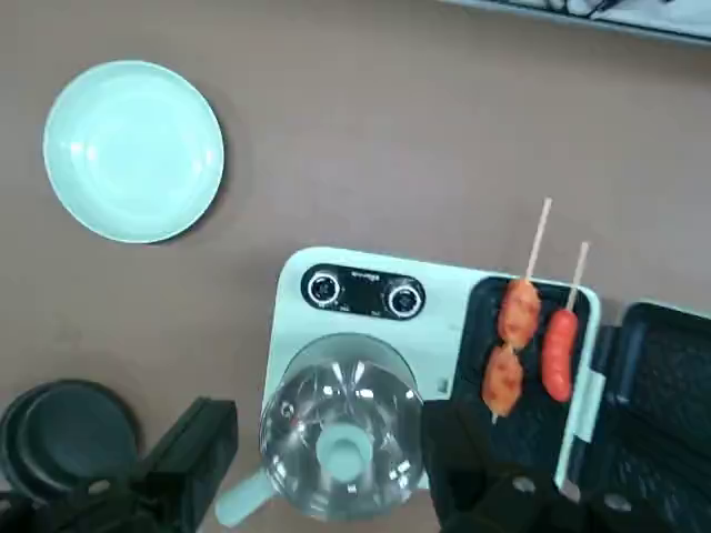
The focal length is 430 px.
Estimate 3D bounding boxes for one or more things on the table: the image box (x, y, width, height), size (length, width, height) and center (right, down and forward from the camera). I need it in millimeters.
light green plate: [43, 61, 181, 182]; [192, 187, 23]; [-244, -126, 484] mm

